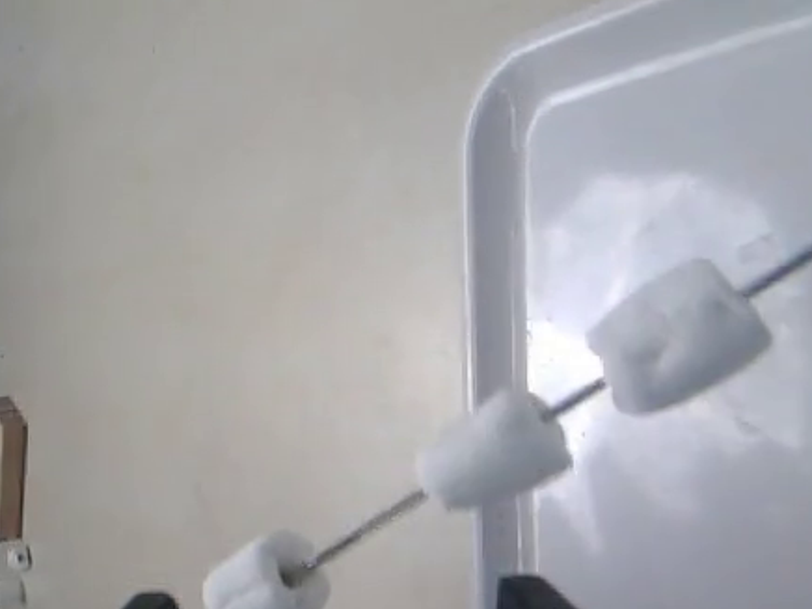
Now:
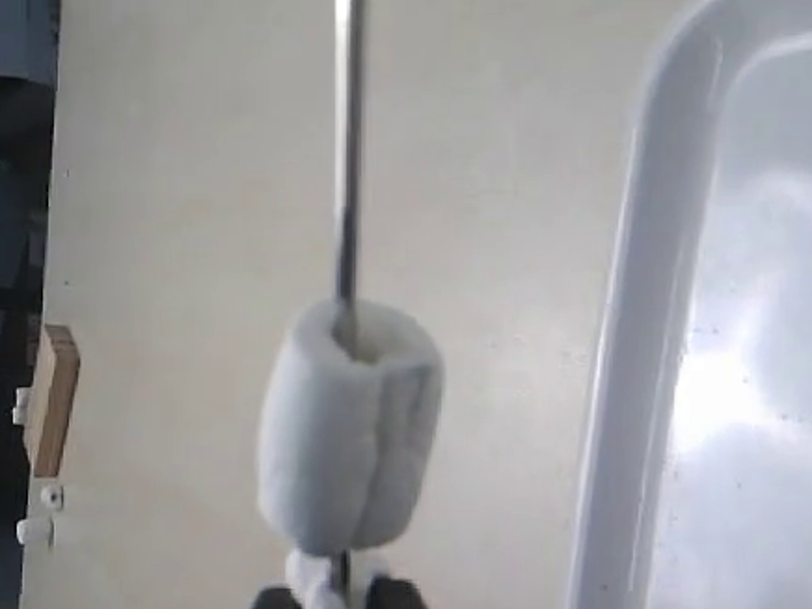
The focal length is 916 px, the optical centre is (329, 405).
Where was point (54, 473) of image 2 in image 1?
[18, 535]
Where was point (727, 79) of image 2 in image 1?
[523, 124]
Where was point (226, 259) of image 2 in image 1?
[152, 313]
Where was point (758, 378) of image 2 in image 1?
[581, 350]
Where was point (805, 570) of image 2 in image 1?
[635, 489]
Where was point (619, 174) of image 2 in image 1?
[460, 204]
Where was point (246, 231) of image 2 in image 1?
[167, 286]
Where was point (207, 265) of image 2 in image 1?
[136, 321]
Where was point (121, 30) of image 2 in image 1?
[22, 117]
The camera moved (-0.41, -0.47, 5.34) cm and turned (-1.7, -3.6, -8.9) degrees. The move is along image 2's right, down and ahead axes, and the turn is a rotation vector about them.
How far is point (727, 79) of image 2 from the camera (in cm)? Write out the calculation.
In image 1: (523, 124)
Lens distortion: small
Without the rotation = (523, 124) rotated by (1.7, 3.6, 8.9) degrees = (631, 128)
Shift in x = 631 − 727 = -96 px
Pixels from centre = 631 − 329 = 302 px
Depth = (focal length × move right − pixels from centre × move ahead) ÷ shift = (916 × (-0.41) − 302 × 5.34) ÷ (-96) = (-375.56 − 1612.68) ÷ (-96) = -1988.24 ÷ (-96) = 20.7 cm
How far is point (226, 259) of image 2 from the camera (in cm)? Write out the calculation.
In image 1: (152, 313)
Lens distortion: small
Without the rotation = (152, 313) rotated by (1.7, 3.6, 8.9) degrees = (229, 265)
Shift in y = 265 − 259 = 6 px, too small to triangulate
Estimated depth ≈ 47.0 cm
